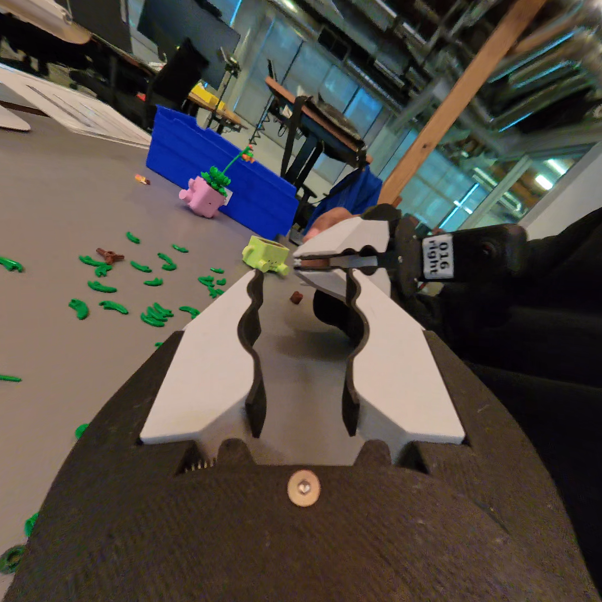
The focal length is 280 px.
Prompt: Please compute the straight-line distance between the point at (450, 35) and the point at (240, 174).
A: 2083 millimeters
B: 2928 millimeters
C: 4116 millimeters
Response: C: 4116 millimeters

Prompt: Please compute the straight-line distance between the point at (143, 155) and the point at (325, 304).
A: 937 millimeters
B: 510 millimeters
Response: B: 510 millimeters

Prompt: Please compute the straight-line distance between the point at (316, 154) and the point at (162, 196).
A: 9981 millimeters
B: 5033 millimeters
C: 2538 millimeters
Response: C: 2538 millimeters

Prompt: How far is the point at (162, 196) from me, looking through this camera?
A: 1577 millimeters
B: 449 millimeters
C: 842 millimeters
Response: B: 449 millimeters

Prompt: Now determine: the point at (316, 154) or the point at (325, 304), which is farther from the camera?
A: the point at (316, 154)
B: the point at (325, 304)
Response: A: the point at (316, 154)

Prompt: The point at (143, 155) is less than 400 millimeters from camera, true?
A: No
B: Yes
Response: A: No

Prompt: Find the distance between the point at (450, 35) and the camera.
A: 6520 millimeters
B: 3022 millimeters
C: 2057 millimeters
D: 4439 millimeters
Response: B: 3022 millimeters

